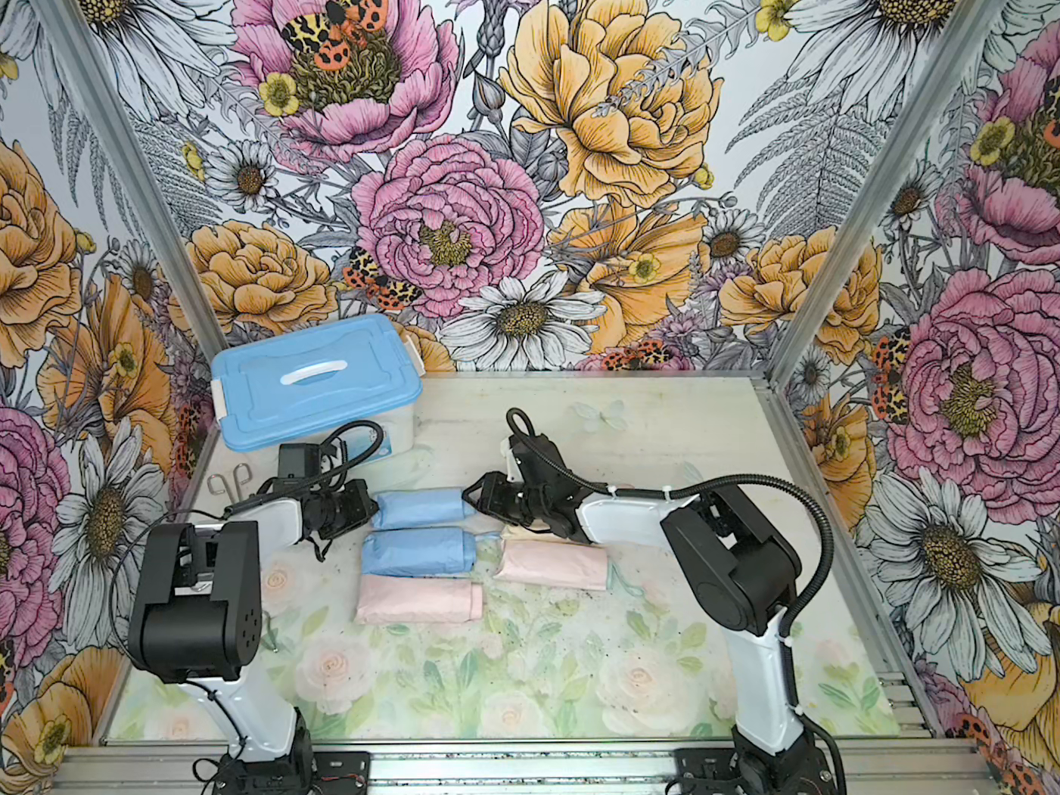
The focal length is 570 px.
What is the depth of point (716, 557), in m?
0.55
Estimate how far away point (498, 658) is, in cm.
86.5
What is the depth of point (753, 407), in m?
1.21
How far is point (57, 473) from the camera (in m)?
0.77
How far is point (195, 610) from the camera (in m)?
0.49
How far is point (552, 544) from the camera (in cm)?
95.4
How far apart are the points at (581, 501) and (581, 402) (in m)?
0.47
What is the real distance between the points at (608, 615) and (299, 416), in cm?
58.9
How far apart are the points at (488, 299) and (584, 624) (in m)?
0.63
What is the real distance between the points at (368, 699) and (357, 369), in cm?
52.7
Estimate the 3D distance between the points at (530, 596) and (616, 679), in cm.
17.6
